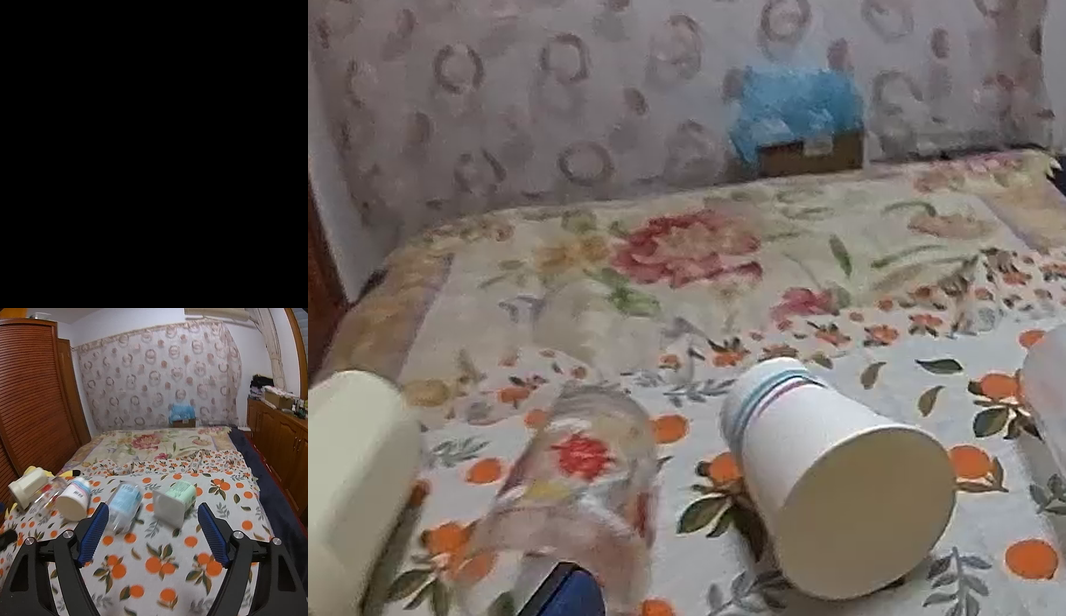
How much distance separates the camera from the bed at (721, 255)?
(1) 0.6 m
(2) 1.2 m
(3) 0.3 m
(2)
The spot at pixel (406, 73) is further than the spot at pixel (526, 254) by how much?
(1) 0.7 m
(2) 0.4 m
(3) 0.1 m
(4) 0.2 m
(1)
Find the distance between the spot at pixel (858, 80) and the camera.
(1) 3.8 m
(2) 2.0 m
(2)
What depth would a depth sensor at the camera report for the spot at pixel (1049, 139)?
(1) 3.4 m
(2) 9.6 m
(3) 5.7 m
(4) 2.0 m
(4)
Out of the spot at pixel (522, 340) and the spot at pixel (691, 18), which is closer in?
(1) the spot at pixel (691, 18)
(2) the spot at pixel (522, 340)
(2)
